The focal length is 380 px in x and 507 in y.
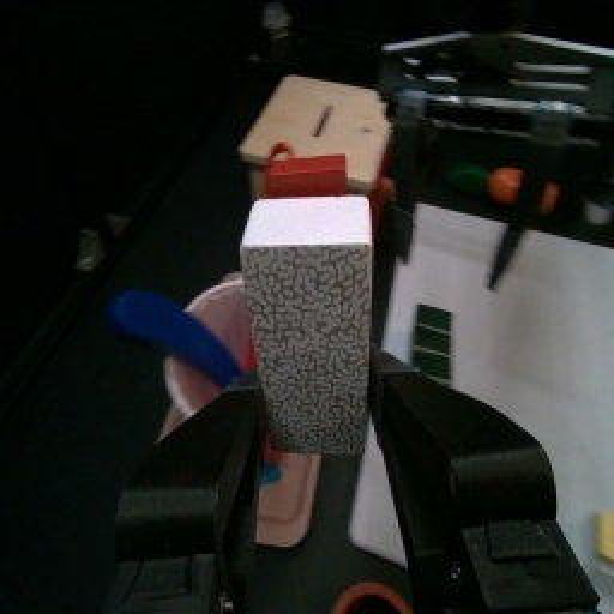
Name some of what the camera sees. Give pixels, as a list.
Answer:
- salmon sushi [308, 315]

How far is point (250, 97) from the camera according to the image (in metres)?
0.681

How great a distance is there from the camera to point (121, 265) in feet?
1.553

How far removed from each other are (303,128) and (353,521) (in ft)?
1.032

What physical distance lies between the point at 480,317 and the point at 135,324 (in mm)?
359

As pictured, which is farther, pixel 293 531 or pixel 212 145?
pixel 212 145

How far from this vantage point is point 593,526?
1.027ft

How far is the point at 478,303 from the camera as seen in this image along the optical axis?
435mm

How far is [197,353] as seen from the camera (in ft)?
0.900

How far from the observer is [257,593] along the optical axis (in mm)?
292

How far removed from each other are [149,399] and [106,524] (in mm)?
93

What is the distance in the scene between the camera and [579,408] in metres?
0.367

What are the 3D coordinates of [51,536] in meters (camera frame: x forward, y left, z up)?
(0.315, 0.217, -0.144)

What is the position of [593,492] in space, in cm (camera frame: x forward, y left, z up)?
(32.7, -25.1, -12.1)

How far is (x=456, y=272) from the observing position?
46.0 centimetres

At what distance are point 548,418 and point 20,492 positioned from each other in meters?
0.494

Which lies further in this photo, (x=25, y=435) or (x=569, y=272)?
(x=569, y=272)

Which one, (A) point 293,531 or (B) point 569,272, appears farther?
(B) point 569,272
